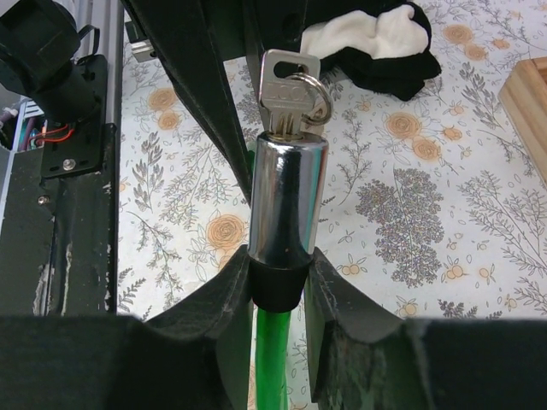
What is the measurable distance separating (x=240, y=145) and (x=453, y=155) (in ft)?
1.079

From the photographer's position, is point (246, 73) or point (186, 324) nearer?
point (186, 324)

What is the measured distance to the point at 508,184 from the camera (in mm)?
379

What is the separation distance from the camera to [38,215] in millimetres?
410

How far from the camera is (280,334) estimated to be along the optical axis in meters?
0.129

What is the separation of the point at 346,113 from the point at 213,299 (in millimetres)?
391

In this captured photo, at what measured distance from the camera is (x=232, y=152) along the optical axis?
15.2 cm

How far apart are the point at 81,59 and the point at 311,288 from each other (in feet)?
1.769

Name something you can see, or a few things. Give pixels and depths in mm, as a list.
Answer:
- silver key (287,80): 99 mm
- cylinder (285,193): 105 mm

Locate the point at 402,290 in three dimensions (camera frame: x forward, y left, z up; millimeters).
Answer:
(337, -119, -79)

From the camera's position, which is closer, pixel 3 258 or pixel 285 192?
pixel 285 192

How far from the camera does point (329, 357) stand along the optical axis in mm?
75

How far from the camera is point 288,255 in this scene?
4.43 inches

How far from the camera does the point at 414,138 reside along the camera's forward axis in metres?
0.417

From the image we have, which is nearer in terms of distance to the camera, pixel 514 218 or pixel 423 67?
pixel 514 218

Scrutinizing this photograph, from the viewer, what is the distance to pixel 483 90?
0.442 meters

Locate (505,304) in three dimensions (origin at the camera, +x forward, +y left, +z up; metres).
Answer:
(0.322, -0.208, -0.089)

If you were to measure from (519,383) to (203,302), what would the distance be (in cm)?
6.9
